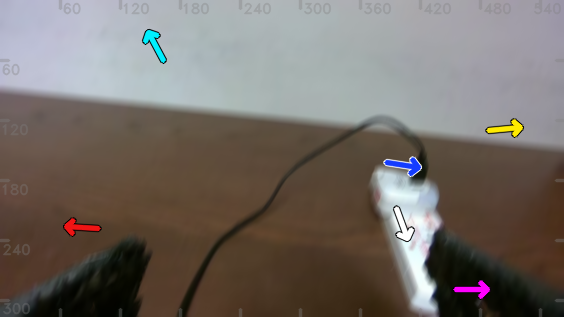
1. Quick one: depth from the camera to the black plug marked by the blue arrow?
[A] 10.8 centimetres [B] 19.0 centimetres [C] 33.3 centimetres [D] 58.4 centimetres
[C]
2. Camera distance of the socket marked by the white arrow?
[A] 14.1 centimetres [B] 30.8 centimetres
[B]
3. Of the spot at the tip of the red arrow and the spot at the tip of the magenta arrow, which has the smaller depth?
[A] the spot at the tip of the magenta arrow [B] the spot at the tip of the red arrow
[A]
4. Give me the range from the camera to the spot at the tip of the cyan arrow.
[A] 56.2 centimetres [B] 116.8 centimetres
[A]
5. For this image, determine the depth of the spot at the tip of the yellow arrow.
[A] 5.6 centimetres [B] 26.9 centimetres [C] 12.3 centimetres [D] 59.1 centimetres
[D]
